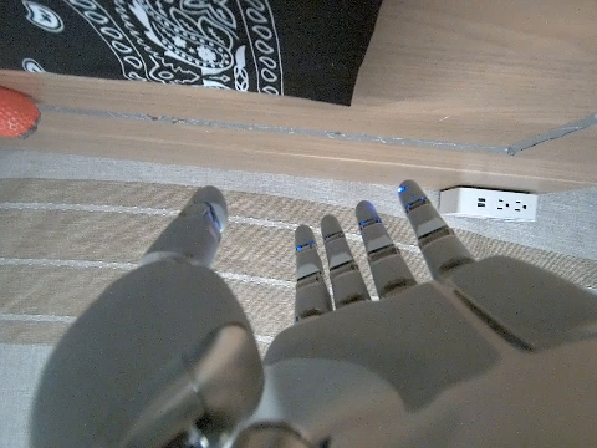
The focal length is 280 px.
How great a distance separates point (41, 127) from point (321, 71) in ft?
1.468

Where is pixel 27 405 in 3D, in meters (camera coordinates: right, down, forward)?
(-0.558, 0.344, 0.567)

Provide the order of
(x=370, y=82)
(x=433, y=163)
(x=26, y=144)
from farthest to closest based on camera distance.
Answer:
(x=26, y=144) > (x=433, y=163) > (x=370, y=82)

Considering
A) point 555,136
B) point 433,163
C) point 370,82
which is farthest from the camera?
point 433,163

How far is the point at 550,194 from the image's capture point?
548 mm

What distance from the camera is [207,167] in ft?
1.916

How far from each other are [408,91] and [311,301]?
0.159 metres

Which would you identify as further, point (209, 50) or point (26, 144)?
point (26, 144)

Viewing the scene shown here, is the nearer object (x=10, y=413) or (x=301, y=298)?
(x=301, y=298)

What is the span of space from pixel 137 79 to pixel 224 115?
94 mm

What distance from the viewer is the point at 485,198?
0.510 metres

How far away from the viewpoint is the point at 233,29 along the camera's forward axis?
141 mm

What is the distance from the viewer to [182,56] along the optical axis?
0.540 feet

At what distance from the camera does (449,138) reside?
11.18 inches

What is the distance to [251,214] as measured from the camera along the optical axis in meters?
0.571

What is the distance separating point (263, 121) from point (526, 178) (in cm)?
40.6

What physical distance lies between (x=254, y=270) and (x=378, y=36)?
0.472 m

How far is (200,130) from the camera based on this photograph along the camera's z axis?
1.094ft

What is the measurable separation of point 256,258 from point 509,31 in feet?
1.616

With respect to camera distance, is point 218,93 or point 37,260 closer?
point 218,93

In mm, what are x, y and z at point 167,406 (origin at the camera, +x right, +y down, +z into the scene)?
(-20, 26, 43)

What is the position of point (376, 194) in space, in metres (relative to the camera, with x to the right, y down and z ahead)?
(0.161, -0.055, 0.572)

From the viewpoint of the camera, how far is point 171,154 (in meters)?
0.497
